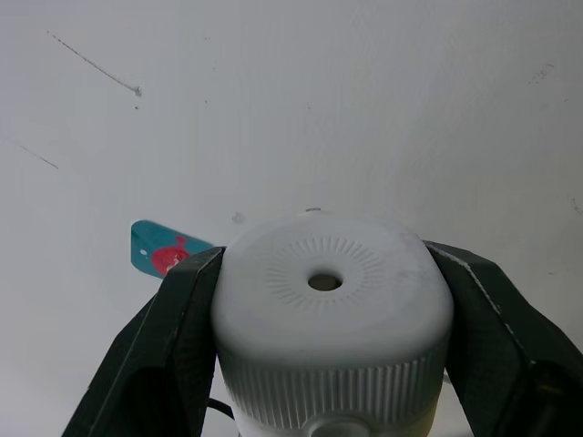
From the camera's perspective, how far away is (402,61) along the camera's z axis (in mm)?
196

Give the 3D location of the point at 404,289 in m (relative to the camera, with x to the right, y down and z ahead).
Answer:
(0.024, 0.015, 0.076)

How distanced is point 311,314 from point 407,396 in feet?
0.08

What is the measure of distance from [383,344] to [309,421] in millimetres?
22

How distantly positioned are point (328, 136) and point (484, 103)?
0.301ft

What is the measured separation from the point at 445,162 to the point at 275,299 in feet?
0.61

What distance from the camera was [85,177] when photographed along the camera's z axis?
27.5 centimetres

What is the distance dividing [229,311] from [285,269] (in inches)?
0.72

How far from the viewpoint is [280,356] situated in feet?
0.22

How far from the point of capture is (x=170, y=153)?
251mm

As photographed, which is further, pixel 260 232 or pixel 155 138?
pixel 155 138

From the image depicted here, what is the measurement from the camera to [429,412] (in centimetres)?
7.8

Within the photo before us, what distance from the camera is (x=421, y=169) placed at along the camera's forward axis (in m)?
0.23

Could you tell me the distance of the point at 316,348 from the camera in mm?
67

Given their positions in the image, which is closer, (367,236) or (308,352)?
(308,352)

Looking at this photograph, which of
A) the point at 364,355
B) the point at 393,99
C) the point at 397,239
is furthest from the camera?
the point at 393,99

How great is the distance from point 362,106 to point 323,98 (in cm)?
2.3

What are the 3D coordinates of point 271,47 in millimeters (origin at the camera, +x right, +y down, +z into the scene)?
(-12, -98, 202)

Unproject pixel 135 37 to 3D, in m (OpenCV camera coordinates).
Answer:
(-0.094, -0.108, 0.211)

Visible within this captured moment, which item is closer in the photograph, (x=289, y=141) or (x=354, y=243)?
(x=354, y=243)

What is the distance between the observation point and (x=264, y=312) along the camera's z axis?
0.245 feet

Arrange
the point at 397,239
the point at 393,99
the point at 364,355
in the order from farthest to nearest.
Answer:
the point at 393,99, the point at 397,239, the point at 364,355

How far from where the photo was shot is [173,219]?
0.926 ft
